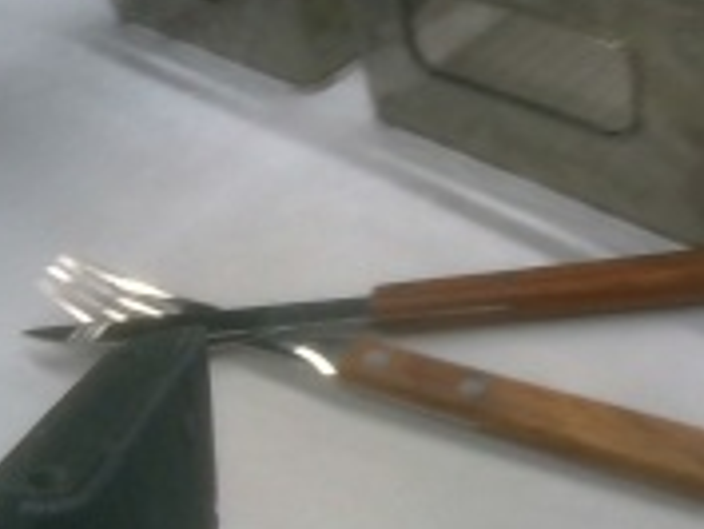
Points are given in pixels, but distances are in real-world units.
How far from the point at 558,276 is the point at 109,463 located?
0.18 metres

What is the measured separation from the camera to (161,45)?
0.41 m

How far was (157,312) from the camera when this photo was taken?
273 millimetres

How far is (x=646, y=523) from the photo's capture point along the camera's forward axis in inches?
7.31

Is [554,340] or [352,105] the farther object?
[352,105]

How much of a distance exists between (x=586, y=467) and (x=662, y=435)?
2.0 cm

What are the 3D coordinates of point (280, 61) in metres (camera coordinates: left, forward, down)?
(0.027, 0.350, -0.080)

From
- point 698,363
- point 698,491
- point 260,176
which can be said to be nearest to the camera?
point 698,491

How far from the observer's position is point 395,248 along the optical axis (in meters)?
0.27

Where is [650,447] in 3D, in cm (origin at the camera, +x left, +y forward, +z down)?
(-6.7, 18.7, 4.1)

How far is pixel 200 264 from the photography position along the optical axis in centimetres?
28.7

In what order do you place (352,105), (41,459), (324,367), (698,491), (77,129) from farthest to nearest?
(77,129) → (352,105) → (324,367) → (698,491) → (41,459)

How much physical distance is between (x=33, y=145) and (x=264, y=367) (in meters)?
0.18

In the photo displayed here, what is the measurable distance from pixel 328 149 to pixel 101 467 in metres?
0.26

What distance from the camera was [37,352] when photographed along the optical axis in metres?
0.27

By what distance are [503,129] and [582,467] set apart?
116 mm

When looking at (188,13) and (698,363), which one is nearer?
(698,363)

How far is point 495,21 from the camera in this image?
1.144ft

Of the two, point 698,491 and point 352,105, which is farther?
point 352,105

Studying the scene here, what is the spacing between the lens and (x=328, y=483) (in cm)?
21.3

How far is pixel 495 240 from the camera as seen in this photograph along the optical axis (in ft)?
0.86

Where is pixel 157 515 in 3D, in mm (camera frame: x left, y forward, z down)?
(18, 78, 23)

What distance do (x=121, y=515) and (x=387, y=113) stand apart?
258mm
